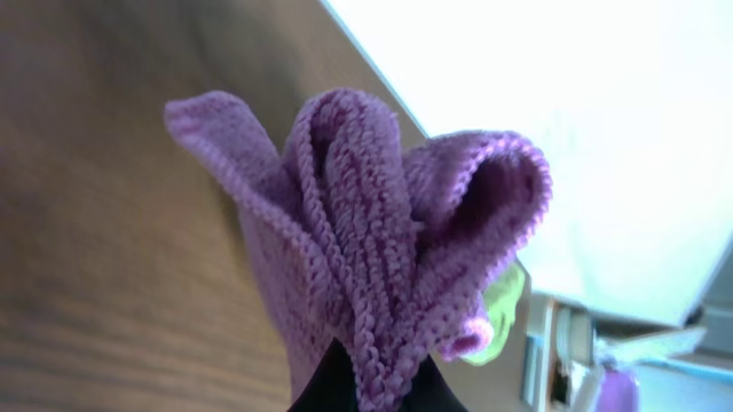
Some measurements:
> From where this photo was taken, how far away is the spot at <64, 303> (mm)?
177mm
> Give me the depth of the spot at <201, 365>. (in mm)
235mm
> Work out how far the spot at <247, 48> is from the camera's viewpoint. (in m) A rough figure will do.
0.26m
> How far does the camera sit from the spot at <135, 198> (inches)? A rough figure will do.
8in
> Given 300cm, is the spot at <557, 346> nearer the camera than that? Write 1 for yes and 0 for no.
1
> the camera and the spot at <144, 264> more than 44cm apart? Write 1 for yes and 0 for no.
0
